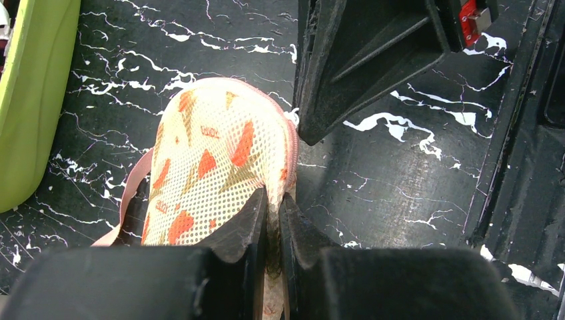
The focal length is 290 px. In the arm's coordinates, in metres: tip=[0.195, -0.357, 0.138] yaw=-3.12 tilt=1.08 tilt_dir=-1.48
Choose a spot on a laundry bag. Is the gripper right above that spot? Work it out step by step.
Laundry bag: at (213, 160)
Going straight down, the gripper lands at: (294, 210)
Offset right in the image ≈ -0.040 m
Offset up in the image ≈ 0.027 m
Image right, in the arm's axes = (cos(yaw), sin(yaw)) = (cos(-3.12), sin(-3.12)) = (-1.000, -0.022)
Image up, in the arm's axes = (-sin(yaw), cos(yaw)) = (0.022, -1.000)
Move = offset right × image right + offset up × image up = -0.040 × (-1.000, -0.022) + 0.027 × (0.022, -1.000) = (0.041, -0.026) m
Goal = tip + move = (0.195, -0.357) + (0.041, -0.026) = (0.236, -0.383) m
Distance to move = √(0.041² + (-0.026)²) = 0.049 m
Lined up (within 0.02 m)? 0.049 ≥ 0.02, so no
